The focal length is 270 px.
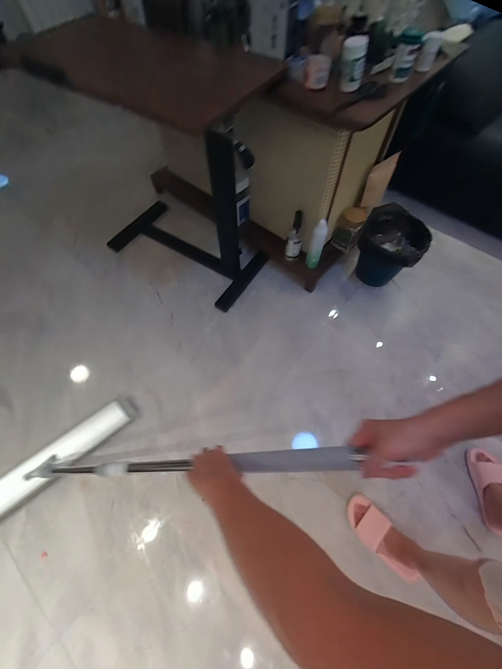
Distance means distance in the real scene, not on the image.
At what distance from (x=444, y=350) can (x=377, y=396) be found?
0.406 m

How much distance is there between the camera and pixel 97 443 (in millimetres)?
967

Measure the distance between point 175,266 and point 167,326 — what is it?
14.08 inches

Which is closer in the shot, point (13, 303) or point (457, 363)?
point (457, 363)

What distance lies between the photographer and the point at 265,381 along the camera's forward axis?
1.076 m

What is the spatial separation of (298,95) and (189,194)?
985 mm

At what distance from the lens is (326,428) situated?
100.4 cm

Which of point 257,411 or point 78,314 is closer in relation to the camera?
point 257,411

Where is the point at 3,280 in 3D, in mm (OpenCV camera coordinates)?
(-1288, -281, 1390)

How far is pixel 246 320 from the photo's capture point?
4.050 feet

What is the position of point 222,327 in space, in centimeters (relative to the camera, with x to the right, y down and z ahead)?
(-12.8, -3.2, 120.9)

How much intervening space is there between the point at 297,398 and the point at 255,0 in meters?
1.161

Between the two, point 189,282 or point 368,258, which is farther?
point 189,282

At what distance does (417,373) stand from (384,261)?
476 millimetres

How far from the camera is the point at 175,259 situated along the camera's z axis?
1402 millimetres

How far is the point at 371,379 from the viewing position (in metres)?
1.091

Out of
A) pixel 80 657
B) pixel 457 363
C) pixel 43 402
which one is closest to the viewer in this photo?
pixel 80 657

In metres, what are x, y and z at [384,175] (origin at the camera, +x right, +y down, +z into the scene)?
(0.598, -0.713, 1.197)

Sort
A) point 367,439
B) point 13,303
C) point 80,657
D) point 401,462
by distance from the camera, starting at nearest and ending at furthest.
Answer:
point 401,462 → point 367,439 → point 80,657 → point 13,303

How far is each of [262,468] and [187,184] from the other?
1.617 m

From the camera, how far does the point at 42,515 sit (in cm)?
89.7

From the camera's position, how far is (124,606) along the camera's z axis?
788 mm

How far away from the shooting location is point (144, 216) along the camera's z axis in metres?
1.505
